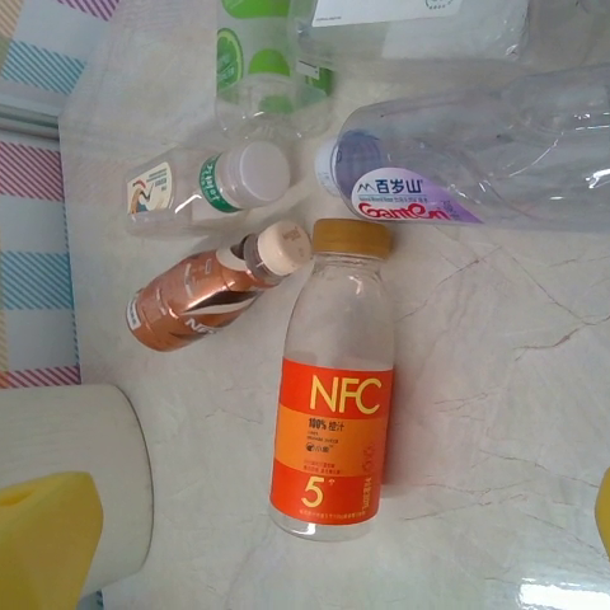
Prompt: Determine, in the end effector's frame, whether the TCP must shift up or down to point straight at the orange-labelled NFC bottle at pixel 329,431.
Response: Down.

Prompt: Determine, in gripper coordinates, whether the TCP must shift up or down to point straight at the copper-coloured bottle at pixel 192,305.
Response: Down.

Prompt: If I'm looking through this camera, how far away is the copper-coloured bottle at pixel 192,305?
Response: 33.6 centimetres.

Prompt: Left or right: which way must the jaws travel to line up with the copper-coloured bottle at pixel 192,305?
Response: Left.

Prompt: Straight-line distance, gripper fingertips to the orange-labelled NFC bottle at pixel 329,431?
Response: 14.7 centimetres.

